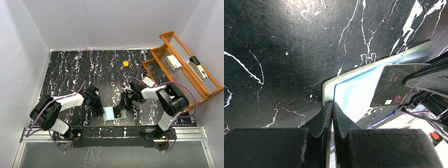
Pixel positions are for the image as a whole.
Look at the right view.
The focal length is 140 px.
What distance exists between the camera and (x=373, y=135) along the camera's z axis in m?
0.03

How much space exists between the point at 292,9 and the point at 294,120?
10.6 centimetres

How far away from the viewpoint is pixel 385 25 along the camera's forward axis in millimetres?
110

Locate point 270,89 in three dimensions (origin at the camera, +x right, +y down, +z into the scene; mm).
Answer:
(-45, 3, 96)

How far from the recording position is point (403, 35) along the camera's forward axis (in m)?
0.14

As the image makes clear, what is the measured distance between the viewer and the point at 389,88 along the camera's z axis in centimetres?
18.1

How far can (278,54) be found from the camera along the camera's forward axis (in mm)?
81

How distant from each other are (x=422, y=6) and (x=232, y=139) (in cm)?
15.6

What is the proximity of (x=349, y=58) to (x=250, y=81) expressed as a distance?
2.98 inches

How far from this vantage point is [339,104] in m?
0.15

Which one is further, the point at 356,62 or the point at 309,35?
the point at 356,62

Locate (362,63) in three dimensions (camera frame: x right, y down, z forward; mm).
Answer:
(28, -21, 131)

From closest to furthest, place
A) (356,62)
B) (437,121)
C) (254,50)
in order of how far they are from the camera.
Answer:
(254,50), (356,62), (437,121)

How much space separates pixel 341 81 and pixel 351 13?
0.199ft

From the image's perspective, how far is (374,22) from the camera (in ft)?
0.34

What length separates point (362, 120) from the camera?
270 millimetres

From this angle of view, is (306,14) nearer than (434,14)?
Yes
